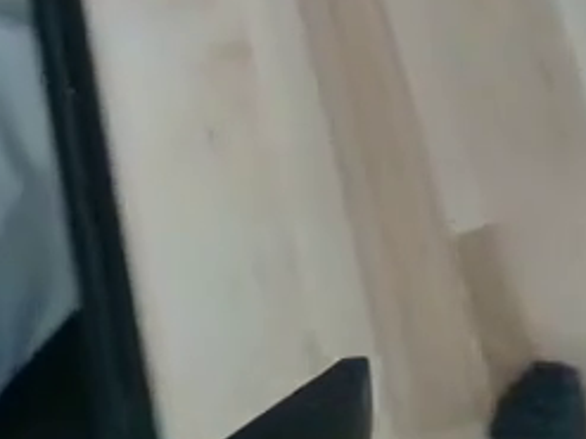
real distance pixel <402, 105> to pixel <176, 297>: 8.3 cm.
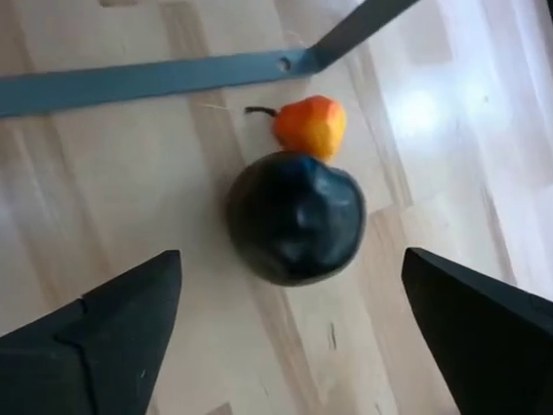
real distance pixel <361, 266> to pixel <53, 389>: 17.9 cm.
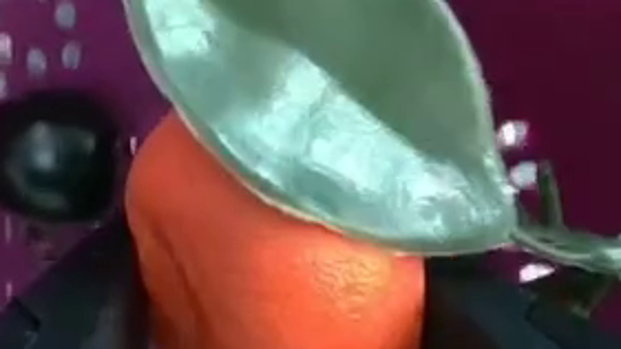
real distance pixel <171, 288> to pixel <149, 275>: 0.4 cm.
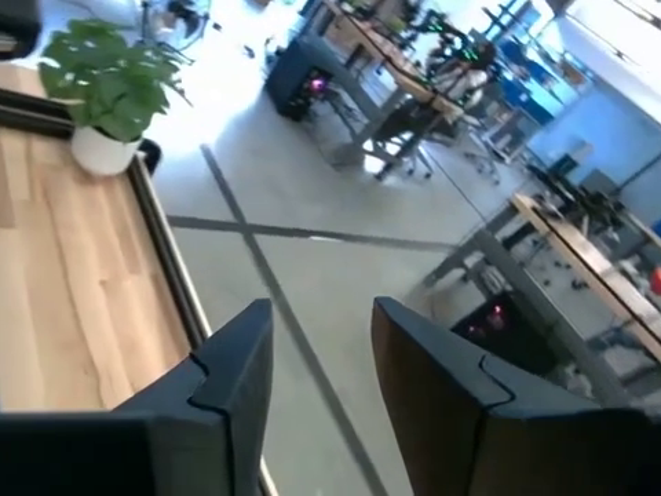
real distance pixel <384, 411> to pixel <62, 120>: 187.3 cm.
